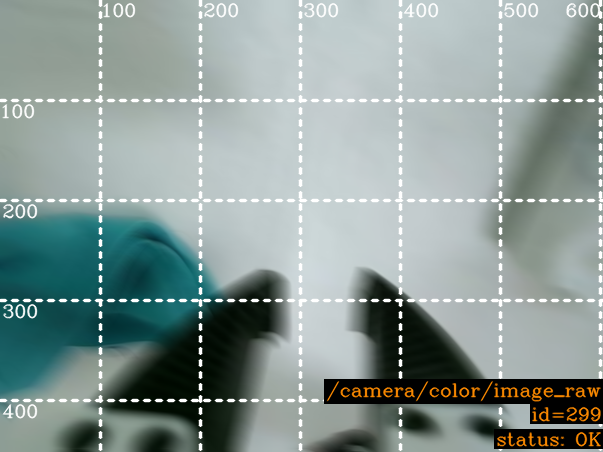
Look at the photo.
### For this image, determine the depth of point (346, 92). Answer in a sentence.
Its depth is about 0.169 meters.

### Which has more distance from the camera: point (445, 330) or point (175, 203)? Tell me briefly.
Farther: point (445, 330)

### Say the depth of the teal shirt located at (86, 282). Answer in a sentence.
I'd estimate 0.187 meters.

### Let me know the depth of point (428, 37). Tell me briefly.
Somewhere near 0.161 meters.

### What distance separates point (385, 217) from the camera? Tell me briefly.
Estimated at 0.194 meters.

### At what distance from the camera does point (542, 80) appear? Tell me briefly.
Approximately 0.169 meters.

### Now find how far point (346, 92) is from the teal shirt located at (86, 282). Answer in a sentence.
It comes to 0.137 meters.

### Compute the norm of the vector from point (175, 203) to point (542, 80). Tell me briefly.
Straight line: 0.160 meters.

